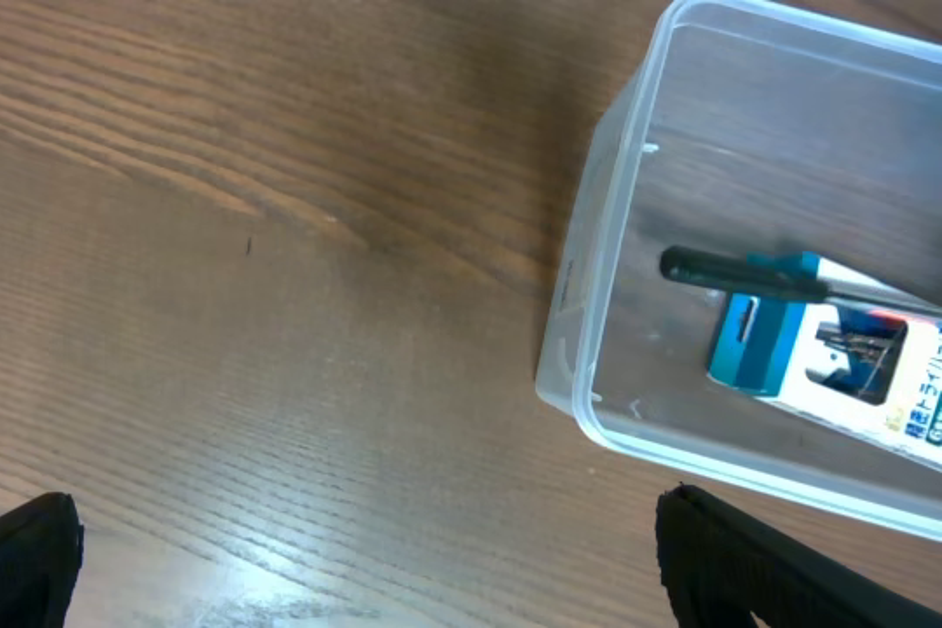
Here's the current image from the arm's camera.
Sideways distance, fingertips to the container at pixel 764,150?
Right by 21.3 centimeters
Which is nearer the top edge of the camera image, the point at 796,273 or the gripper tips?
The point at 796,273
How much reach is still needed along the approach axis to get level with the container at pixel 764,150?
25.5 centimeters
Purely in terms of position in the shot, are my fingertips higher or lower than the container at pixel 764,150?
Lower
